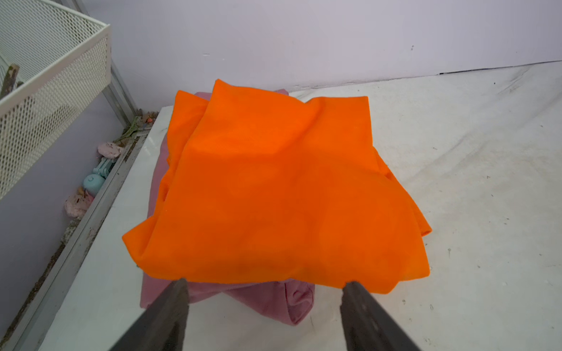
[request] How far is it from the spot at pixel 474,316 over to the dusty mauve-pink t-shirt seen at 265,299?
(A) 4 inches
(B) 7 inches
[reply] B
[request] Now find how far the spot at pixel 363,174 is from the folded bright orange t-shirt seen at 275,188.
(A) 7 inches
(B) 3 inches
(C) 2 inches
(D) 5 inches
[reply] B
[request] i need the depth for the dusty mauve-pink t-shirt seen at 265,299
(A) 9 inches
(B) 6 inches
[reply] A
